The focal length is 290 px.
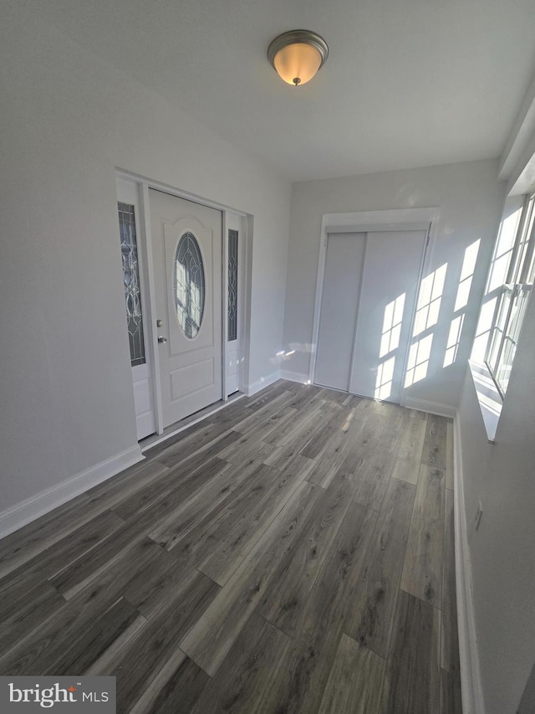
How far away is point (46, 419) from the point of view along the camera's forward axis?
68.2 inches

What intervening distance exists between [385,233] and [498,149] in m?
1.10

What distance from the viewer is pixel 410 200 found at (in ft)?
10.1

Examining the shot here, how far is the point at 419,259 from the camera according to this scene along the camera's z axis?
3.16 m

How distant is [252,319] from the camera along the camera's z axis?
341 centimetres

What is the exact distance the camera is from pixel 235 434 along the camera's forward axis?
2746 millimetres

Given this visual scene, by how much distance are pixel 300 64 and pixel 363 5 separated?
0.35m

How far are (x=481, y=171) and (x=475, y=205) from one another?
0.30 meters

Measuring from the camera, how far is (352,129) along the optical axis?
2.32m

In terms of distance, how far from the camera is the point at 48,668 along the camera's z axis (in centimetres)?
108

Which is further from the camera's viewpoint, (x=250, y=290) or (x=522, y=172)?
(x=250, y=290)

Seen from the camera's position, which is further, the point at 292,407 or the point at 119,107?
the point at 292,407

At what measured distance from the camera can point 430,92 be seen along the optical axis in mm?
1824

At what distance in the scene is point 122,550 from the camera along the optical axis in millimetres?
1574

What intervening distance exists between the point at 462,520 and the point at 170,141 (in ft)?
10.8

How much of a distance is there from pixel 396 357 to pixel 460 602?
249 cm

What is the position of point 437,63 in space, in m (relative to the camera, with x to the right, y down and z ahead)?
(0.95, -1.63, 1.59)

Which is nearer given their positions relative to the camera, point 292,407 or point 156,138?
point 156,138

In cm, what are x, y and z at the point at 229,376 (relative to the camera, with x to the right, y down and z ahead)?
(-46, 23, 347)

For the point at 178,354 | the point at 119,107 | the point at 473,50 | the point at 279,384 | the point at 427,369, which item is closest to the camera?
the point at 473,50

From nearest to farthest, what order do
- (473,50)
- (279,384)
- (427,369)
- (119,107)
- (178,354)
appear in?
1. (473,50)
2. (119,107)
3. (178,354)
4. (427,369)
5. (279,384)

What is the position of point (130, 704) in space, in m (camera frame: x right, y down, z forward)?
(-0.48, 1.22, 1.00)

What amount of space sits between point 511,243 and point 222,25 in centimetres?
268
